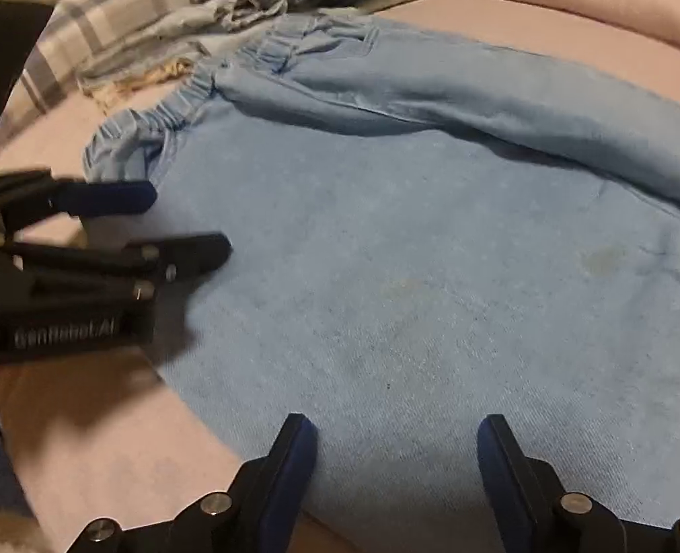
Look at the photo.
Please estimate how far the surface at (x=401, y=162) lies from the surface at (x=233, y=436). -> approximately 120 mm
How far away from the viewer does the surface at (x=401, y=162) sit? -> approximately 163 mm
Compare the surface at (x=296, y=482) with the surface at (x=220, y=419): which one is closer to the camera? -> the surface at (x=296, y=482)
